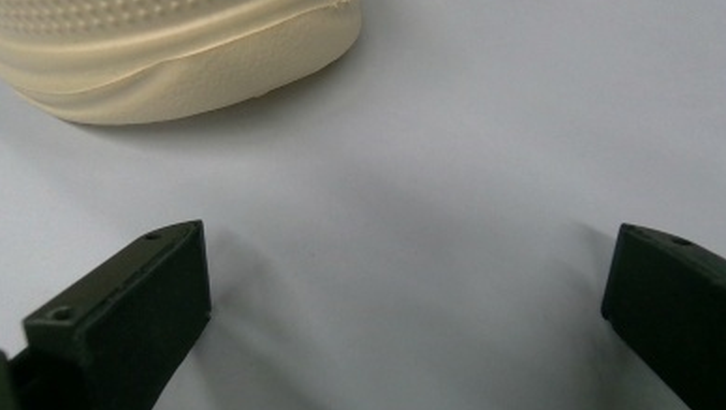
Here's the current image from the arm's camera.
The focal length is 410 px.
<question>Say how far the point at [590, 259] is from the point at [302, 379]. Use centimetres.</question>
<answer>8.4</answer>
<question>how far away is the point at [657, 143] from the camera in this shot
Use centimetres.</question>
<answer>12.9</answer>
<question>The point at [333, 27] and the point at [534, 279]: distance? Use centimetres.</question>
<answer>9.2</answer>
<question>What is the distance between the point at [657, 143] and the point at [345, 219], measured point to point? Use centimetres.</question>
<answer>10.3</answer>
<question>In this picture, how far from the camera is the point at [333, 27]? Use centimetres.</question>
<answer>11.9</answer>
